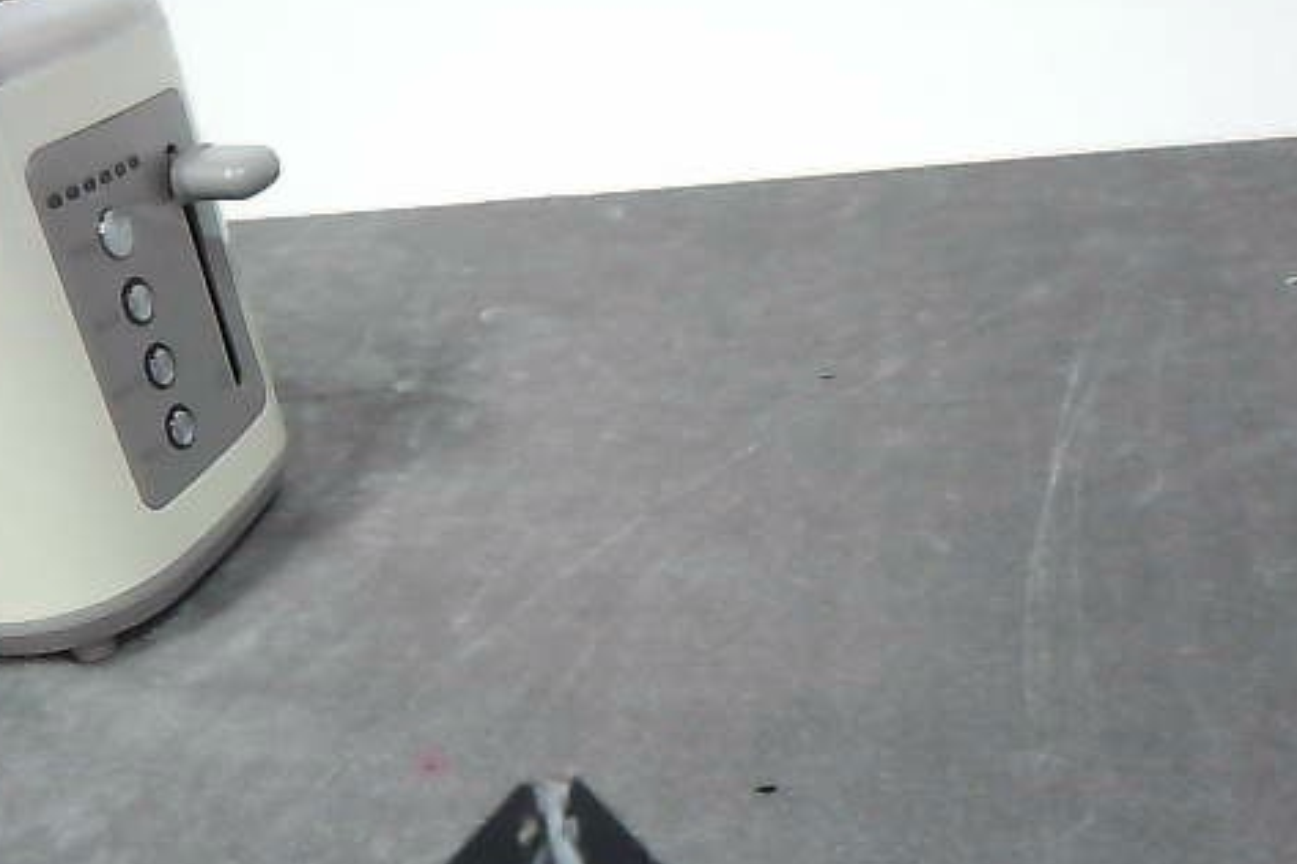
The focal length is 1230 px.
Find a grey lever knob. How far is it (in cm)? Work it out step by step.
Position in the image: (209, 168)
Edges: (171, 174), (278, 174)
Span in the image = 278 − 171 = 107 px
Actual span ≈ 3.2 cm
Distance from the camera = focal length × actual span / span in the image = 1230 × 3.2 / 107 = 36.8 cm
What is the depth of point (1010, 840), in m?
0.282
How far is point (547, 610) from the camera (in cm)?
38.9
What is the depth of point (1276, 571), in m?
0.351
